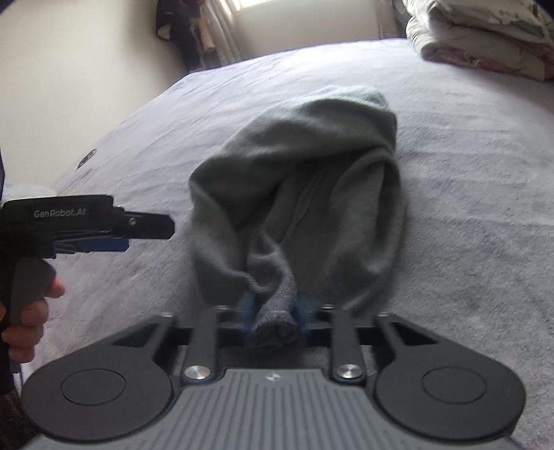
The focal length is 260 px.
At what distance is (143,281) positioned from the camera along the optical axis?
0.787 feet

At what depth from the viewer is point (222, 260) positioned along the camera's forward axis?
170mm

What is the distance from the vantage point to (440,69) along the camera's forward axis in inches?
18.64

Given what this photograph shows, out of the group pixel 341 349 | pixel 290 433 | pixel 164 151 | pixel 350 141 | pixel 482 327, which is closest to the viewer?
pixel 290 433

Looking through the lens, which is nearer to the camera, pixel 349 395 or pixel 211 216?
pixel 349 395

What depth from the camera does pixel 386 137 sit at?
0.22 meters

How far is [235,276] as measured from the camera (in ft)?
0.51

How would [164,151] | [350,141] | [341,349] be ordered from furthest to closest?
[164,151]
[350,141]
[341,349]

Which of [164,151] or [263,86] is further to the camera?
[263,86]

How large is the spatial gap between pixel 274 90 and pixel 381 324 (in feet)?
2.17

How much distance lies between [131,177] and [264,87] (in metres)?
0.44

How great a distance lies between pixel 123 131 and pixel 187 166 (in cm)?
83.3

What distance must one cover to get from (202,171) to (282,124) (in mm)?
84

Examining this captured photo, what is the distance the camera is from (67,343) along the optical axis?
207mm

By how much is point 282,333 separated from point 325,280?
5.2 cm

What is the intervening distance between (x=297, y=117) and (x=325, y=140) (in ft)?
0.11

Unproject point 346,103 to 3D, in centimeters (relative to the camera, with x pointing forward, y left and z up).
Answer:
(20.4, -6.6, 11.8)

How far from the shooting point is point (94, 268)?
28.7 cm

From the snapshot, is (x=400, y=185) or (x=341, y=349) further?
(x=400, y=185)

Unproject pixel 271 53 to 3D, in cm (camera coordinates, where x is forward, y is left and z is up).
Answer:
(208.9, 1.7, 179.8)

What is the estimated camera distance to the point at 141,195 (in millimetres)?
382

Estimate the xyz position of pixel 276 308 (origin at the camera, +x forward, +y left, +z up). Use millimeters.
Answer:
(132, -2, -39)

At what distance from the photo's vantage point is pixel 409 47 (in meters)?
0.75
